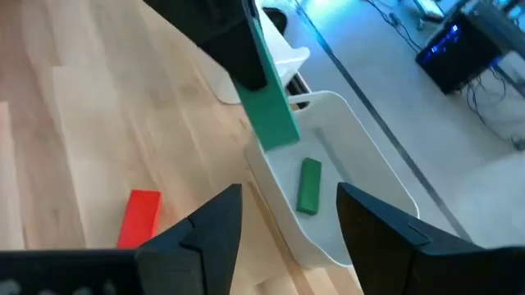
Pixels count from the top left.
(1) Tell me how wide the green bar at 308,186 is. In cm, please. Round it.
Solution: 3
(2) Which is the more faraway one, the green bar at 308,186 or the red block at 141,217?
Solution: green bar
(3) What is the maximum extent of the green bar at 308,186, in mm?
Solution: 79
